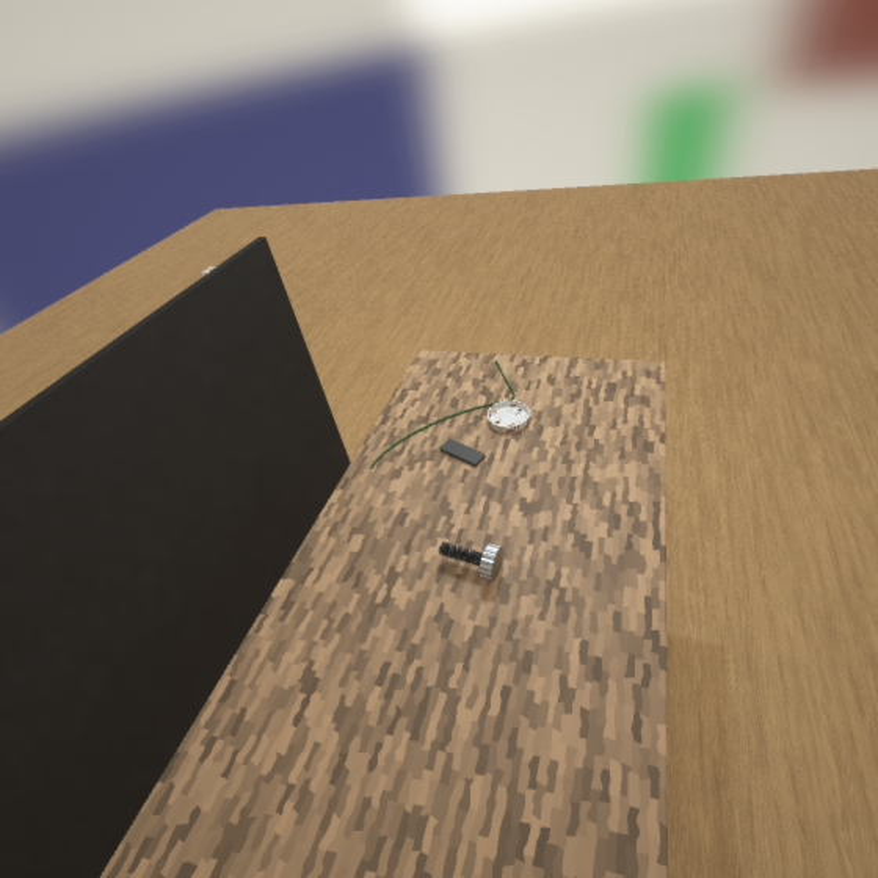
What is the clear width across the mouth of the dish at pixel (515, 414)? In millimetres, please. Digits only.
73
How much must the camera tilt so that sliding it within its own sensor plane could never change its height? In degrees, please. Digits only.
49
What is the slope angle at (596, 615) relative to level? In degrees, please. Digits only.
0
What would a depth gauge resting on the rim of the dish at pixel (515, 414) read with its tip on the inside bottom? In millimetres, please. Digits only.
13
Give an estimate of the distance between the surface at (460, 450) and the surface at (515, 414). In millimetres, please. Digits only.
135
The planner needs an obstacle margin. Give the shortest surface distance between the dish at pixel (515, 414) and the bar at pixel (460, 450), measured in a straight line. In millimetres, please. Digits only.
64
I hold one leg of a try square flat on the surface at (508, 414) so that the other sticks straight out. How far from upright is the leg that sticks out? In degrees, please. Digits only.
2
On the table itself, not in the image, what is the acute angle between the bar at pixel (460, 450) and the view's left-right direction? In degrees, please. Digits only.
40
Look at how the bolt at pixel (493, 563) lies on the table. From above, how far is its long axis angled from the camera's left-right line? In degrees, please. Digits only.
25
